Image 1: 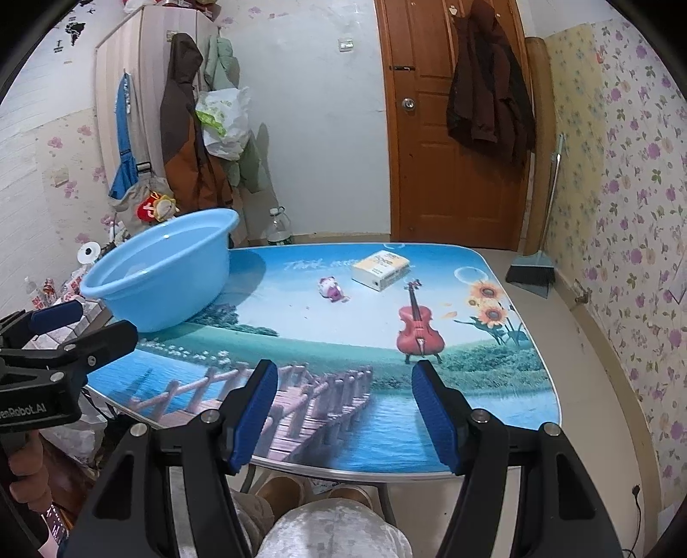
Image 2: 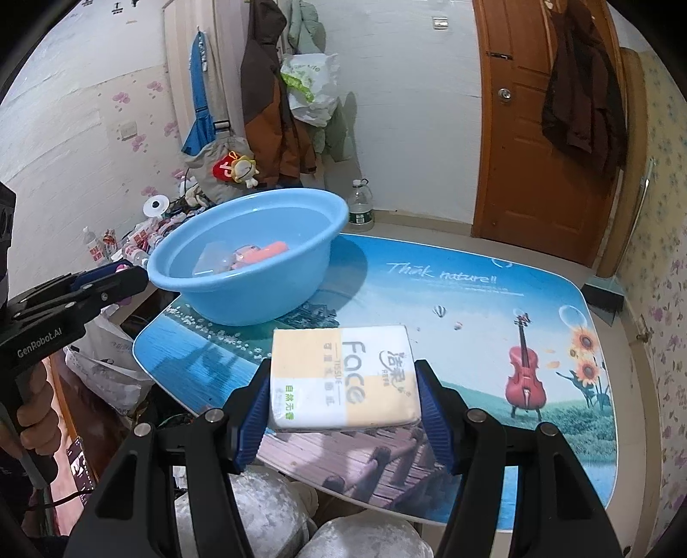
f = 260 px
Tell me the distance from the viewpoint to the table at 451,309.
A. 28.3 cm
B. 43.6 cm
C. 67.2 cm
A
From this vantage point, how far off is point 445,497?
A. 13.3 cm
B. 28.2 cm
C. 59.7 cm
A
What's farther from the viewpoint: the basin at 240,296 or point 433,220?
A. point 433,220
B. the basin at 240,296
A
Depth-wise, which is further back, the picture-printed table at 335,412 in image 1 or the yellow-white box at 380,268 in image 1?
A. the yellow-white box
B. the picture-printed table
A
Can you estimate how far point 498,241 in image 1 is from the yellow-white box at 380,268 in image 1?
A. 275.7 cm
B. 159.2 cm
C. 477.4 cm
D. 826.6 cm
B
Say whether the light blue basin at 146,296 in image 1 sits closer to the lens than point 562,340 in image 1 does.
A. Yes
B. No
A
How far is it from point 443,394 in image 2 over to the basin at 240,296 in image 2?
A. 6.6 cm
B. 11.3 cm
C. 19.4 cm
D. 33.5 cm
C
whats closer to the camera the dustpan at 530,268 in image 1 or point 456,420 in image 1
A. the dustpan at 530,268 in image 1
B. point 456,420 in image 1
B
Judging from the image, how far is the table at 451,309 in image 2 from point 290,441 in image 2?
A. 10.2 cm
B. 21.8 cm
B
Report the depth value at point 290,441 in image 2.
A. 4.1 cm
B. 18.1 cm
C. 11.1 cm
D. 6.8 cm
B
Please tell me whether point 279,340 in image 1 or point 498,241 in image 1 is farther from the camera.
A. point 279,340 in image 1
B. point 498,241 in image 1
B
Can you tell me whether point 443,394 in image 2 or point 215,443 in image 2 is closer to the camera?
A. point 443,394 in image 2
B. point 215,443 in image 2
B
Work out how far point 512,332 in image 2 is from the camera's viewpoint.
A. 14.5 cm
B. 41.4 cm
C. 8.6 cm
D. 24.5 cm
D
